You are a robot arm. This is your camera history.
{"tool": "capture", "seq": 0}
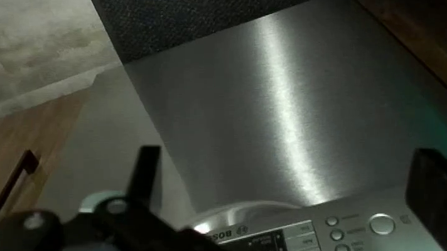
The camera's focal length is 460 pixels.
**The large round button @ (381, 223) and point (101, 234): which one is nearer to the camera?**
Point (101, 234).

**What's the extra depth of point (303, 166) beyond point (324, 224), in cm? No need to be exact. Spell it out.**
Ten centimetres.

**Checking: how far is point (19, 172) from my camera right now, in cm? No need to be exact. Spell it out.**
Seventy-seven centimetres.

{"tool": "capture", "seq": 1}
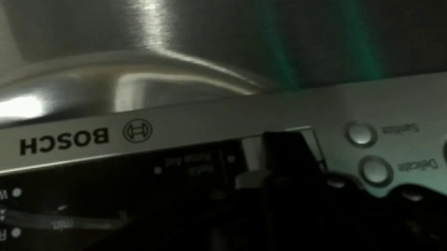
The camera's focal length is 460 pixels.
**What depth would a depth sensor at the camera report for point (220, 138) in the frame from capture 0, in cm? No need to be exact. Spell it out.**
Sixty-six centimetres.

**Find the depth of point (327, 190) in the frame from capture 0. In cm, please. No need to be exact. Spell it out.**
Fifty-one centimetres.

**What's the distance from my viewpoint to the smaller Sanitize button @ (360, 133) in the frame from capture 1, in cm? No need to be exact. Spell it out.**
Nineteen centimetres.

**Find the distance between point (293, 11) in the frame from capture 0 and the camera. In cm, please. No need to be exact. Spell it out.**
Ninety-seven centimetres.

